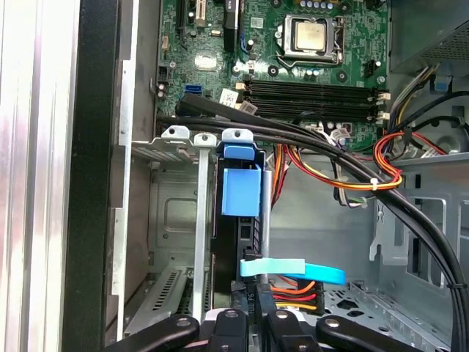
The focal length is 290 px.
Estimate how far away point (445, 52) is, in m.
0.274
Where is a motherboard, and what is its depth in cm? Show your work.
Position in the image: (286, 60)
Edges: (158, 71), (385, 75)
Span in pixels = √((385 − 158)² + (75 − 71)²) = 227 px
Real span ≈ 24.5 cm
Depth = focal length × real span / span in pixels = 290 × 24.5 / 227 = 31.3 cm
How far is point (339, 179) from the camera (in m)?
0.258
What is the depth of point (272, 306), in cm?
12.1
